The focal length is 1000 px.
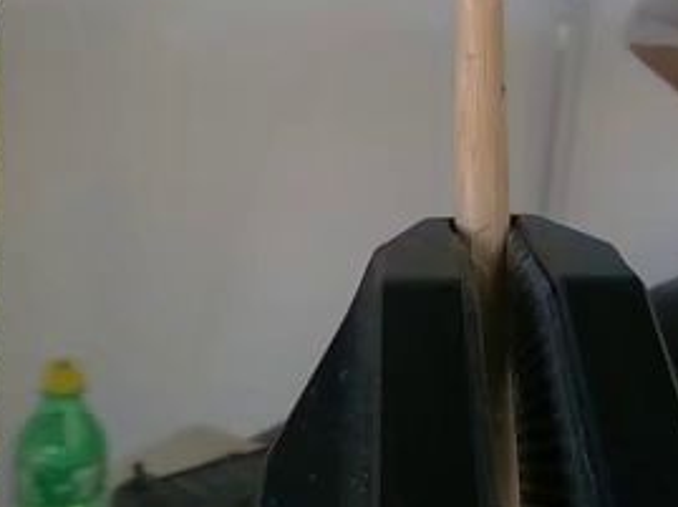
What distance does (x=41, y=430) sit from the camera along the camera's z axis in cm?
69.7

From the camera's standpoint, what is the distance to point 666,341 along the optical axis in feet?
0.24

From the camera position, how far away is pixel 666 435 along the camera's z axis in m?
0.07

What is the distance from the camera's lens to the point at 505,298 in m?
0.09

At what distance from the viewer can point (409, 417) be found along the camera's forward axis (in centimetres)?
6.7

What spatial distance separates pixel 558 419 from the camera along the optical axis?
0.230 feet

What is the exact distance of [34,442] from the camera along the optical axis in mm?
694

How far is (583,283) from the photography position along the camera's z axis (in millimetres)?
77
